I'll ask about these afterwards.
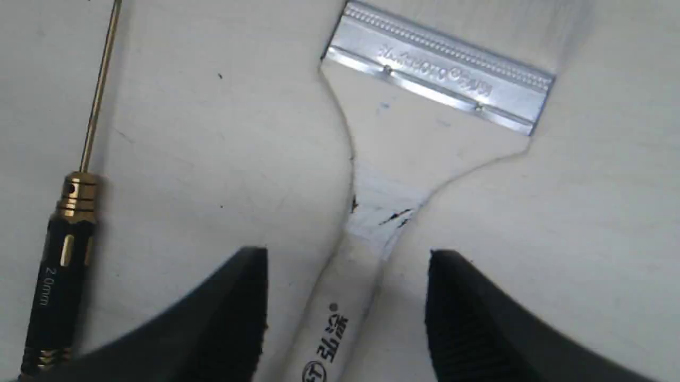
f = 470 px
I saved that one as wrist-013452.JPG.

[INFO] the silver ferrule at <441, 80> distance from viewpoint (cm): 20.1
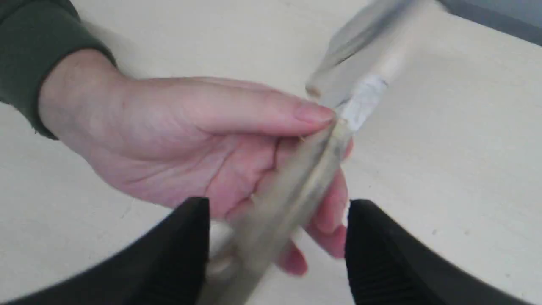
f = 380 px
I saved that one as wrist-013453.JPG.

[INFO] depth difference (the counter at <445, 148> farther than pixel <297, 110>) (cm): 16.4
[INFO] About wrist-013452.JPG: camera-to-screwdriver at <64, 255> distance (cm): 18.8
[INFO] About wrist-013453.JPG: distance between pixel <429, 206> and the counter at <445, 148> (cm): 5.0
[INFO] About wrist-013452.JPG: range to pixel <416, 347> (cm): 19.6
